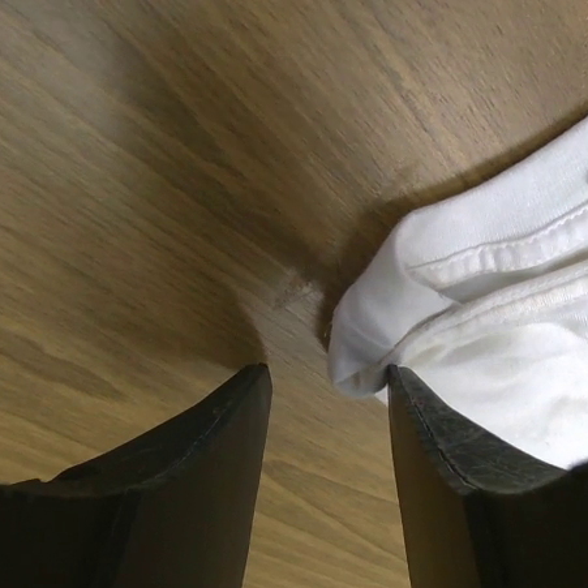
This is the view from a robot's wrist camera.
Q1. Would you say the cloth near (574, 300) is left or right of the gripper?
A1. I'd say right.

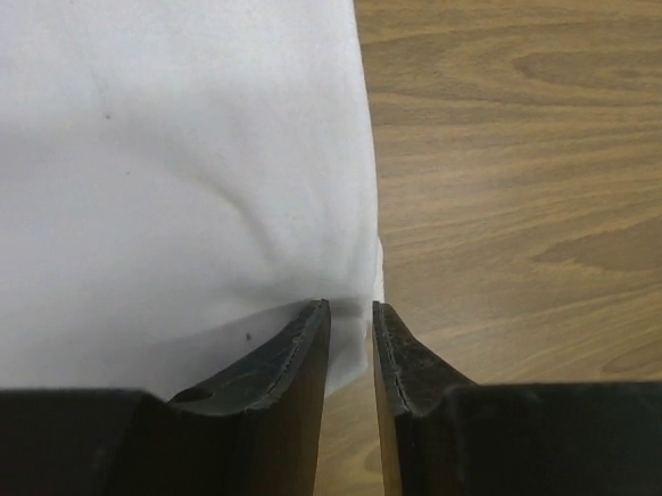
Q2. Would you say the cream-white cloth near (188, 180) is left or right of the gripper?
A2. I'd say left.

